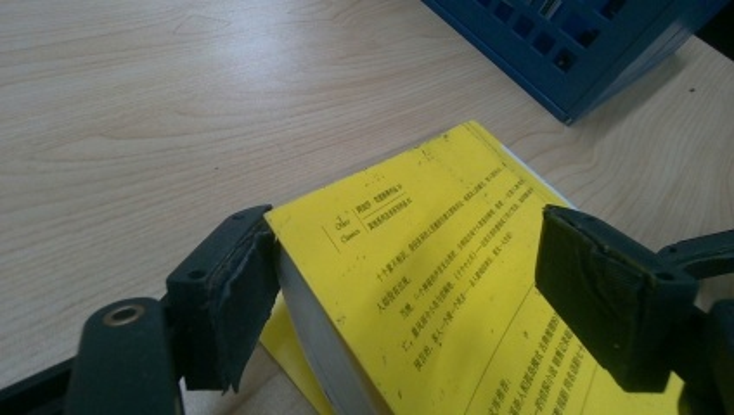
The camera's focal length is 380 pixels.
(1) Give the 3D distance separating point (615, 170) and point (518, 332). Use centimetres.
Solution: Around 18.4 centimetres.
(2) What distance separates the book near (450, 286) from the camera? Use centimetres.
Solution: Roughly 10.6 centimetres from the viewpoint.
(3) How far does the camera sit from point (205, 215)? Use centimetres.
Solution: Maybe 14.0 centimetres.
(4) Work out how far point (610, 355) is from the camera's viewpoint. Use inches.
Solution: Depth: 2.8 inches.
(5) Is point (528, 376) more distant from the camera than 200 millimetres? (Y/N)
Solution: N
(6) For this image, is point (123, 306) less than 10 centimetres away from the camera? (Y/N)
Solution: Y
